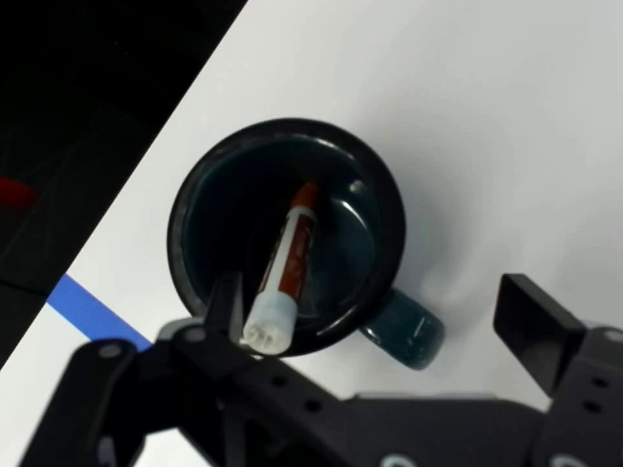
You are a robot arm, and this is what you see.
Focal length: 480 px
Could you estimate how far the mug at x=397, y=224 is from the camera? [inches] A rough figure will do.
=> 8 inches.
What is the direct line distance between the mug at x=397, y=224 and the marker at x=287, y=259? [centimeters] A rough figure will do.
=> 5 centimeters.
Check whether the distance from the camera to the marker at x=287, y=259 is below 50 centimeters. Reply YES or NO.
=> YES.
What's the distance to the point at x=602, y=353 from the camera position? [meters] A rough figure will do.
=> 0.11 meters.
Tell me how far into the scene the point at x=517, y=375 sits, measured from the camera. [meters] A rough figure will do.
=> 0.26 meters.
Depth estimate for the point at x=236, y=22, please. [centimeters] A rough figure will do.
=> 33 centimeters.
